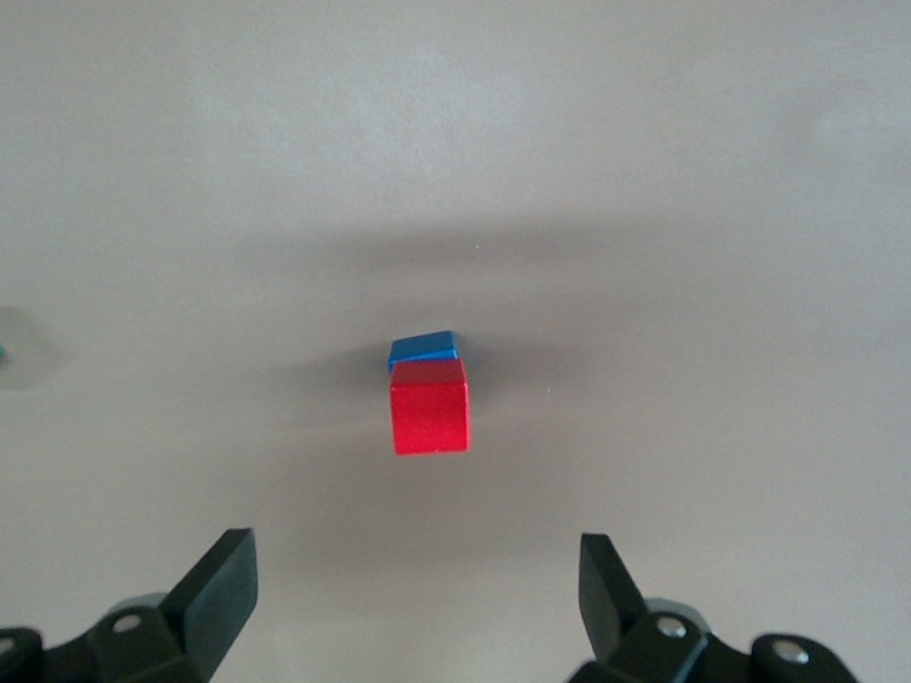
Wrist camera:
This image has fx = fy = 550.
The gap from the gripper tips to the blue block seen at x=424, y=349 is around 25 cm.
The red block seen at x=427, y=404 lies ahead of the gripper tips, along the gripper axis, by 19 cm.
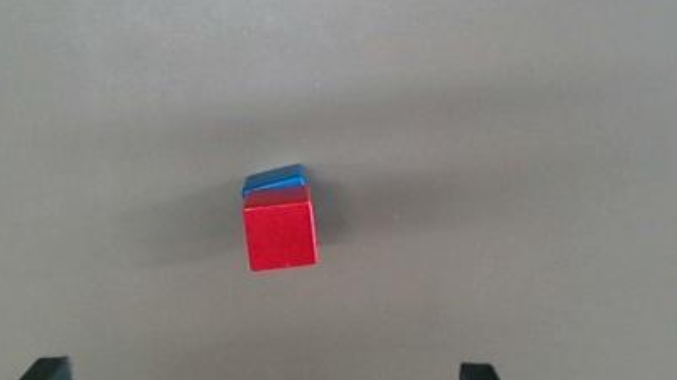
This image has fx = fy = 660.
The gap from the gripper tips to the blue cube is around 36 cm.
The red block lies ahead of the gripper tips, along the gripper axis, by 30 cm.
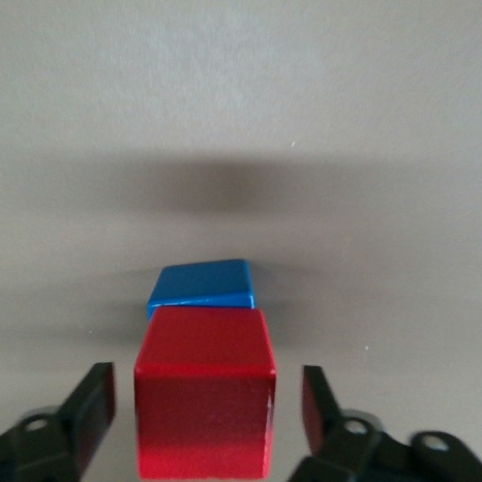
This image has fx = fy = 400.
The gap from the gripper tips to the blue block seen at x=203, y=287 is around 5 cm.
